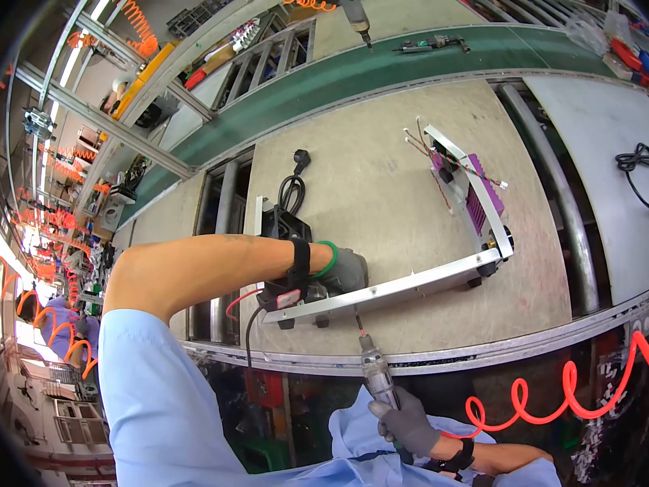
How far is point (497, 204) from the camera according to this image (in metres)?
0.244

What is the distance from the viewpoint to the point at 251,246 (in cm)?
26.0

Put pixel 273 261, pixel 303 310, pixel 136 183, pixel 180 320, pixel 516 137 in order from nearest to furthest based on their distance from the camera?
pixel 273 261, pixel 303 310, pixel 516 137, pixel 180 320, pixel 136 183

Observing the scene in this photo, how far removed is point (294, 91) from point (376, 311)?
0.757m

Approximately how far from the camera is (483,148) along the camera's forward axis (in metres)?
0.408

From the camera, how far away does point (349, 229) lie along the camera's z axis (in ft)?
1.625

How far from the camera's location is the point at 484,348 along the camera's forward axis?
32.1cm

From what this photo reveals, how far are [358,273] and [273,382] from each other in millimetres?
743

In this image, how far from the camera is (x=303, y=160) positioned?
1.864 ft

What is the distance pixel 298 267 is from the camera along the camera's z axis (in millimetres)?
295

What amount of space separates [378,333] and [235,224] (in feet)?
1.944

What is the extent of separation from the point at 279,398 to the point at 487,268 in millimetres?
926

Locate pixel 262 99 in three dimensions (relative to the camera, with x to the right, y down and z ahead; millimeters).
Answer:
(-249, -559, 835)

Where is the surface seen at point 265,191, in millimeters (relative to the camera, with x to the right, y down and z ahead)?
(-155, -135, 629)

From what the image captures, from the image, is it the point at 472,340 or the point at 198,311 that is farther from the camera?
the point at 198,311

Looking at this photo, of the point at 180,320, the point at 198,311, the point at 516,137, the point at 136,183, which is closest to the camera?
the point at 516,137

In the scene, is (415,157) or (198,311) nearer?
(415,157)

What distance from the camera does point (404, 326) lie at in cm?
39.4

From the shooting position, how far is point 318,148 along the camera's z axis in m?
0.593

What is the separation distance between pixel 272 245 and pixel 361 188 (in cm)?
29.2

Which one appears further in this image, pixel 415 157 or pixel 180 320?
pixel 180 320

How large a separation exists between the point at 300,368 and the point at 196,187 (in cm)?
73.7

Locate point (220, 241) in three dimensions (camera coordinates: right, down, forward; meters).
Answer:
(-0.105, -0.003, 0.238)
